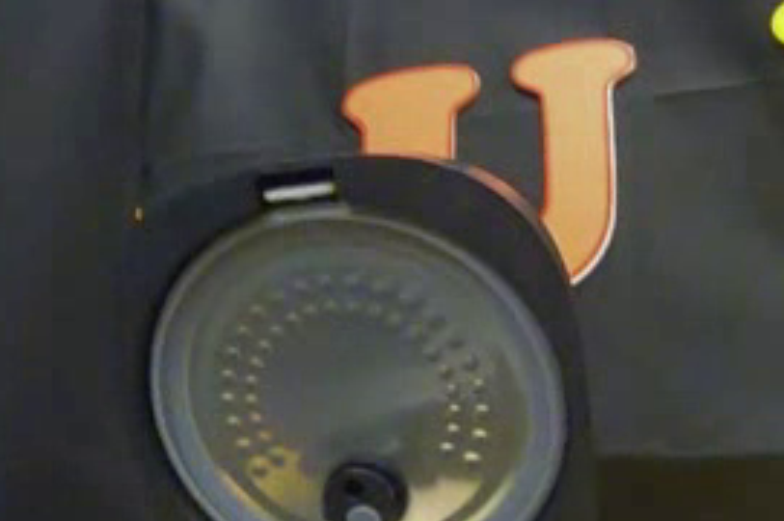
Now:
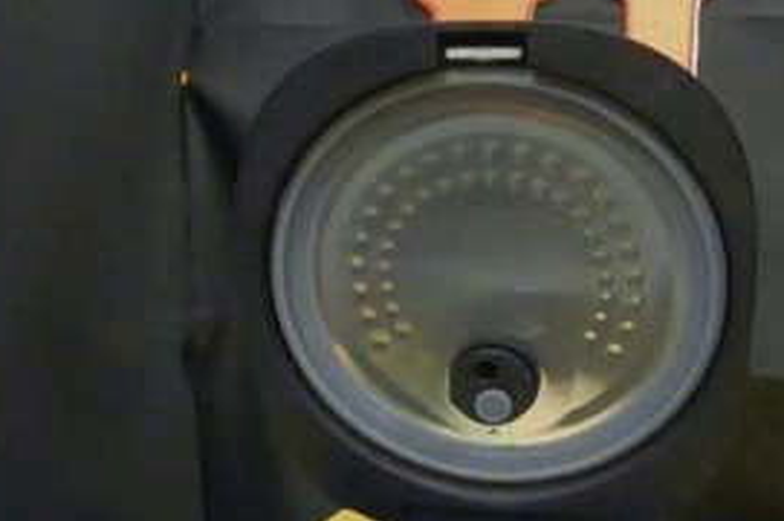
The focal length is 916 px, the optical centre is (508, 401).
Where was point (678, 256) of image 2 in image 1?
[515, 362]
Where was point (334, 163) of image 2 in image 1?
[191, 307]
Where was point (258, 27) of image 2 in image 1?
[202, 157]
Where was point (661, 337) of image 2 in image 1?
[514, 441]
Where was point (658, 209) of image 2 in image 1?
[487, 320]
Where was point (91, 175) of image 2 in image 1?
[59, 308]
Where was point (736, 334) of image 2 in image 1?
[580, 432]
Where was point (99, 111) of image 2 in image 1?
[61, 247]
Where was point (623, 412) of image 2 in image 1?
[491, 516]
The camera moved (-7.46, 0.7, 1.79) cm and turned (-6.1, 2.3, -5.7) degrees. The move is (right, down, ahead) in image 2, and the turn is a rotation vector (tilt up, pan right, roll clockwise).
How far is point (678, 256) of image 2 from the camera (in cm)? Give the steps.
Match in image 1: (515, 362)
Lens distortion: too large to triangulate
Estimated depth: about 34.4 cm
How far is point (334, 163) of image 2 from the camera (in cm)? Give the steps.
Match in image 1: (191, 307)
Lens distortion: too large to triangulate
Estimated depth: about 34.6 cm
